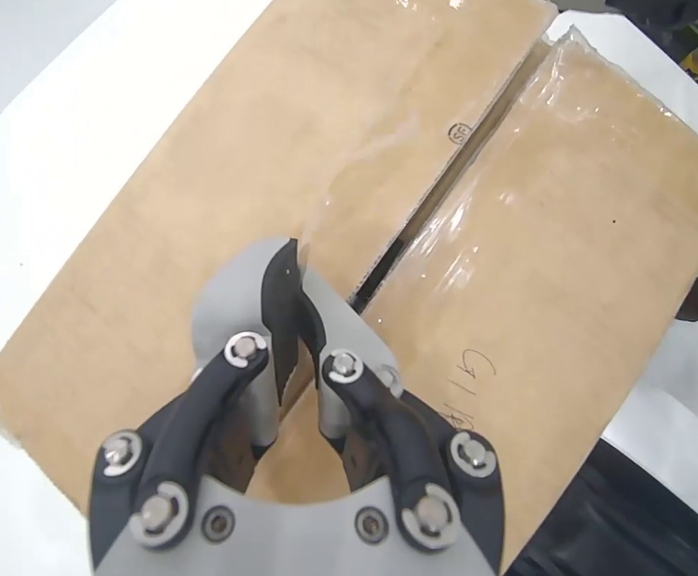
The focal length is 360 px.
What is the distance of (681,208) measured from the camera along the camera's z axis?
177 mm

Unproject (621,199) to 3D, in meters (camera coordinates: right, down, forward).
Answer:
(0.124, -0.040, 0.174)

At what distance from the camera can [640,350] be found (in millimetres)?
174

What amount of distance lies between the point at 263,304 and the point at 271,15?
15.6 cm

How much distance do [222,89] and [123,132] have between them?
8.86 inches

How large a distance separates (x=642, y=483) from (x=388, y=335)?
2.375 feet

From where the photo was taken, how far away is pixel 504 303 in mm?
167

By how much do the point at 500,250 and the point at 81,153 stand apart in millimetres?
374

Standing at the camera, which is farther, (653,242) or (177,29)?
(177,29)

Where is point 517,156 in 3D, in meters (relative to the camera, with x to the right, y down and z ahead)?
(0.076, -0.060, 0.169)

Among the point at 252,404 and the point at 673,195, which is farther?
the point at 673,195

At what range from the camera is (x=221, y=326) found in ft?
0.318

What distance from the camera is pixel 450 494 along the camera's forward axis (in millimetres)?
68

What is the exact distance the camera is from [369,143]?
162 mm

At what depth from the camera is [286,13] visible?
0.166 meters

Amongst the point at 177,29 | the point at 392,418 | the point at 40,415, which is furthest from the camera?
the point at 177,29

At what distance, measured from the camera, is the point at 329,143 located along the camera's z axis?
16.2 centimetres

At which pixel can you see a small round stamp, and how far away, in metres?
[458, 134], 0.164 metres
